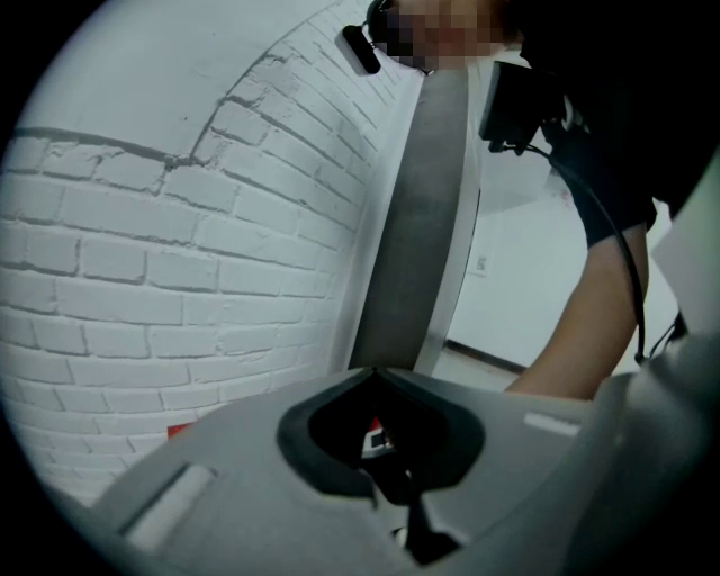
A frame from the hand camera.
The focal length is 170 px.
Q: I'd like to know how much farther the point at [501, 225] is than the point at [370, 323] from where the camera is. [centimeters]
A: The point at [501, 225] sits 176.0 cm further back.
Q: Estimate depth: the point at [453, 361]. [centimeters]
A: Roughly 246.3 cm.
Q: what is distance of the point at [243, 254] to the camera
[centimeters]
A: The point at [243, 254] sits about 26.1 cm away.
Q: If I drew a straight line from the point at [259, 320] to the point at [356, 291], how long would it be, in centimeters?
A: I get 27.2 cm.
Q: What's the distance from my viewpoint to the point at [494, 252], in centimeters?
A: Around 231.5 cm.
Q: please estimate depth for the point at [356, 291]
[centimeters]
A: Estimated at 49.7 cm.
